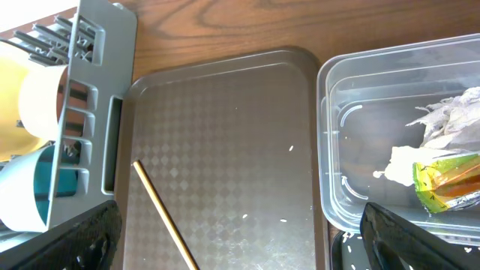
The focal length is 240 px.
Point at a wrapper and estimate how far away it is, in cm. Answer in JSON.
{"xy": [442, 184], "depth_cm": 21.0}
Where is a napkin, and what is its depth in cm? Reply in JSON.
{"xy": [442, 119], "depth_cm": 22.2}
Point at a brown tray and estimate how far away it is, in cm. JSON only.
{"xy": [224, 150], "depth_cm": 32.3}
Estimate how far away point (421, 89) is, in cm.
24.3
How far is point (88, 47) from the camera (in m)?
0.366
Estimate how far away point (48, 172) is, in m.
0.300
